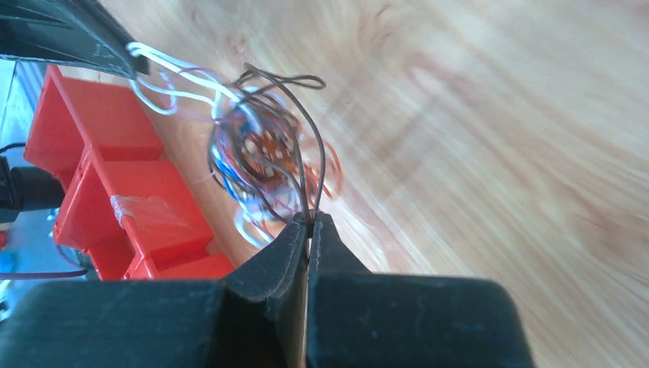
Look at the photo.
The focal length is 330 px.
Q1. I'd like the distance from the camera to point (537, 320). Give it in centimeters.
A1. 18.0cm

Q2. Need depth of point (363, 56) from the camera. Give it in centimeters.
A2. 22.8cm

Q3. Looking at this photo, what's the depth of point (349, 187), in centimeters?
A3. 24.0cm

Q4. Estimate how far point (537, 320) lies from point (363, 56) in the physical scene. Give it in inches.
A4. 7.6in

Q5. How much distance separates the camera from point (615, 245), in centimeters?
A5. 16.0cm

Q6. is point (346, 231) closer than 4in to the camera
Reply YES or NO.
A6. NO

